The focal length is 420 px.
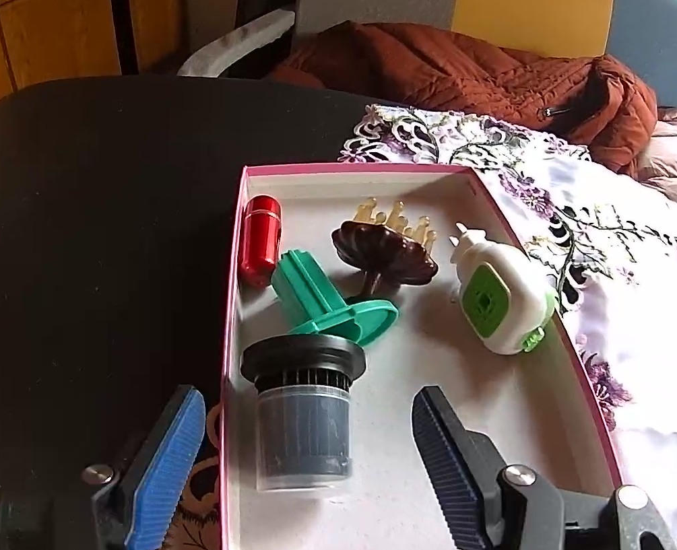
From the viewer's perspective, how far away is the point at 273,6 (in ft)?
3.06

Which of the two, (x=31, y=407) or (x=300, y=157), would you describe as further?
(x=300, y=157)

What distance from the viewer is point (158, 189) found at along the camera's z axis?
0.33m

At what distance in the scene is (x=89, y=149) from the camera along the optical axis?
380 mm

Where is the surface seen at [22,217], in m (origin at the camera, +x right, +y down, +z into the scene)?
(-0.292, -0.056, 0.301)

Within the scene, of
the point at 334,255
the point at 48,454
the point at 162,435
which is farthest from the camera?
the point at 334,255

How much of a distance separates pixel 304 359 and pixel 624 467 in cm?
20.8

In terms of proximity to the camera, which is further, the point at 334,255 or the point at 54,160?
the point at 54,160

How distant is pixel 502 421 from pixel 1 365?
0.32 m

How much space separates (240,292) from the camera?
0.828 ft

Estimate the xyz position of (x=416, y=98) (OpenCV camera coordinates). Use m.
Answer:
(0.130, -0.286, 0.623)

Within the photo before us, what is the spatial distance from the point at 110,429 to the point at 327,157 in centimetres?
29.6

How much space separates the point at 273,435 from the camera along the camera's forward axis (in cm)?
15.8

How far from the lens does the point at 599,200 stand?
38.1 centimetres

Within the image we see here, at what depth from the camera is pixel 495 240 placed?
294 millimetres

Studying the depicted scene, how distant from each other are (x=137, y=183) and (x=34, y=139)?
0.22m

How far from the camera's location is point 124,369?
21.6 cm

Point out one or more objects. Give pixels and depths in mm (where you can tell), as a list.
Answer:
- black-lidded clear canister (303, 410)
- red cylinder (259, 248): 255 mm
- pink-rimmed tray (596, 421): 182 mm
- brown jacket (465, 81): 640 mm
- dark round table (47, 215): 303 mm
